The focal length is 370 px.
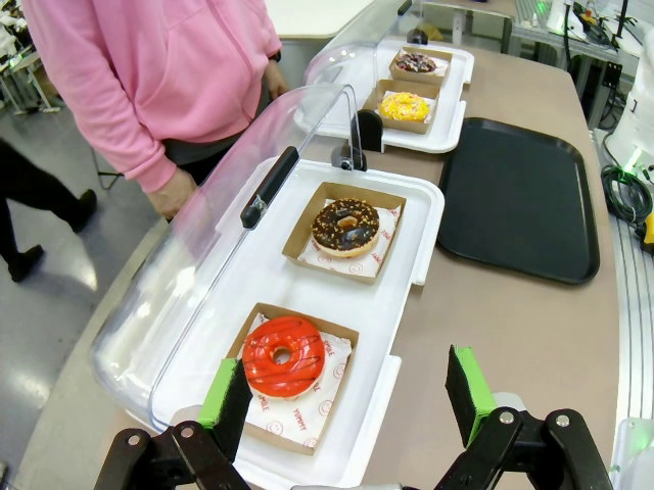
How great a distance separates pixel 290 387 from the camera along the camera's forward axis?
375mm

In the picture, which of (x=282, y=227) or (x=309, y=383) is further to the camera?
(x=282, y=227)

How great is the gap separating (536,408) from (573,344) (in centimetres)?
10.2

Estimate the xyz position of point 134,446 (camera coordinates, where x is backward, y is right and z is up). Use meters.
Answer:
(-0.085, -0.057, -0.052)

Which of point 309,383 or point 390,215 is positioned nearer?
point 309,383

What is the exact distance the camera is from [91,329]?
1.43 meters

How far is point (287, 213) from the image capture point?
54.8cm

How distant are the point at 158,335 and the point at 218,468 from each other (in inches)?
9.30

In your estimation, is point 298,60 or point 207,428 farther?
point 298,60

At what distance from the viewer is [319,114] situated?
15.73 inches

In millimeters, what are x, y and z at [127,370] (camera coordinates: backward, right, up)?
(-265, -172, -88)

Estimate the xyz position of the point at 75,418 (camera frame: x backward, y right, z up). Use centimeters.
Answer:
(-116.0, -106.7, -63.3)

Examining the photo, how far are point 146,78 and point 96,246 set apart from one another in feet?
5.37

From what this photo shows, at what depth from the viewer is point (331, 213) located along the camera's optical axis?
0.52 metres

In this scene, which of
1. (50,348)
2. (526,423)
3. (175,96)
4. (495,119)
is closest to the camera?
(526,423)

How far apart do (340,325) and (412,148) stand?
0.34 meters

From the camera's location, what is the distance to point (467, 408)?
0.360ft

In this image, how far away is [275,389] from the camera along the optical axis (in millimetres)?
374

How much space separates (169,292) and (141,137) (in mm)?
362

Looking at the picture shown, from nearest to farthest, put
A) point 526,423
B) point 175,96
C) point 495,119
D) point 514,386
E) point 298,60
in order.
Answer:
point 526,423 < point 514,386 < point 175,96 < point 495,119 < point 298,60

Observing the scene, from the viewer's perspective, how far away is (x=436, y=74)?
2.377 ft

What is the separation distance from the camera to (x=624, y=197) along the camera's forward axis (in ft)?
2.21

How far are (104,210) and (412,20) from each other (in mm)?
1922
